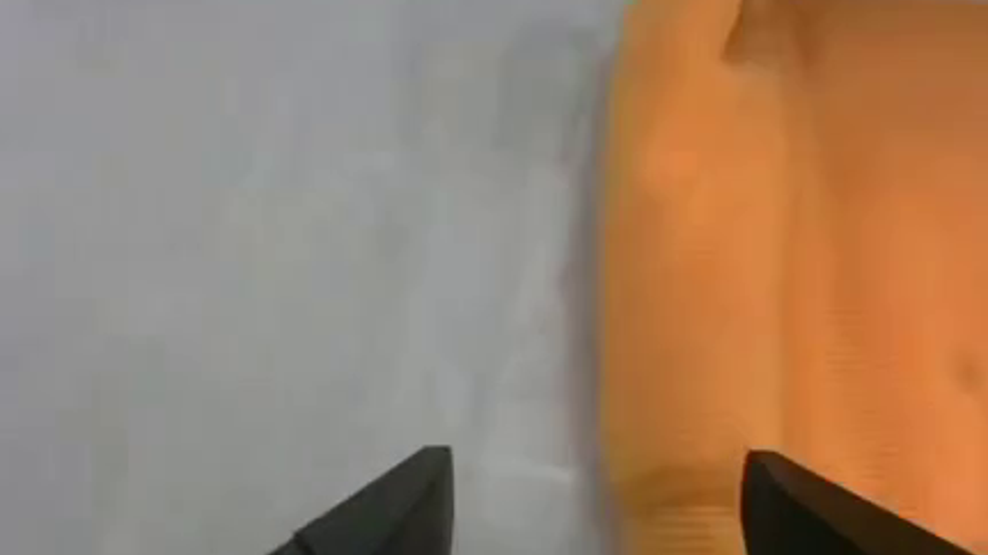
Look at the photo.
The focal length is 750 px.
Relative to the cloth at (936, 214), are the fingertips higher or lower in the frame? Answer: lower
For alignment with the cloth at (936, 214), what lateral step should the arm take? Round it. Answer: right 4 inches
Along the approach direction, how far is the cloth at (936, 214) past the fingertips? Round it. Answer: 4 inches
